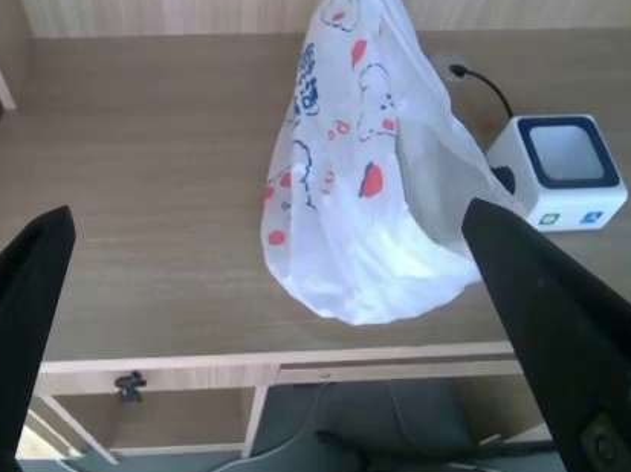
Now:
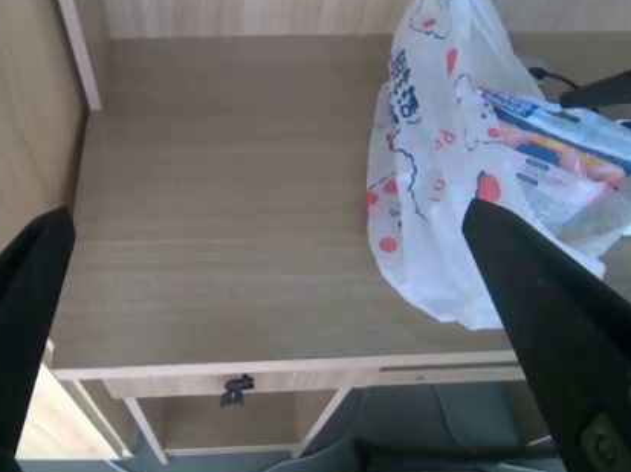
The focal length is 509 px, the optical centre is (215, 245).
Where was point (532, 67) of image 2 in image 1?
[453, 65]
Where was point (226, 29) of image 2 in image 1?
[149, 29]
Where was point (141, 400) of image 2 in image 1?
[58, 398]
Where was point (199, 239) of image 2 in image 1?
[96, 236]
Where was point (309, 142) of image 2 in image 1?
[219, 140]
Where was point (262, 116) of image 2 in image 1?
[175, 115]
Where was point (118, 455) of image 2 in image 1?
[64, 455]
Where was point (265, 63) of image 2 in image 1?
[185, 62]
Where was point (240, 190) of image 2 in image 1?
[144, 188]
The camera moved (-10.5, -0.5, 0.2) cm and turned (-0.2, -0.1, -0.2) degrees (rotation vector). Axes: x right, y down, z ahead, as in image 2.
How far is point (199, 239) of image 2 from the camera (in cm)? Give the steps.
Same point in image 1: (96, 236)
Lens distortion: small
Corrected for the turn = (96, 236) rotated by (0.2, 0.1, 0.2) degrees = (97, 234)
Disparity in x = 97 - 199 = -102 px
Pixels from centre = 97 - 215 = -118 px
Depth = (focal length · move right - pixels from centre · move ahead) / disparity = (509 · (-10.5) - (-118) · 0.2) / (-102) = (-5344.5 - (-23.6)) / (-102) = -5320.9 / (-102) = 52.2 cm
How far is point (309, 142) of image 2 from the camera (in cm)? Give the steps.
Same point in image 1: (219, 140)
Lens distortion: small
Corrected for the turn = (219, 140) rotated by (0.2, 0.1, 0.2) degrees = (220, 138)
Disparity in x = 220 - 309 = -89 px
Pixels from centre = 220 - 215 = 5 px
Depth = (focal length · move right - pixels from centre · move ahead) / disparity = (509 · (-10.5) - 5 · 0.2) / (-89) = (-5344.5 - 1) / (-89) = -5345.5 / (-89) = 60.1 cm
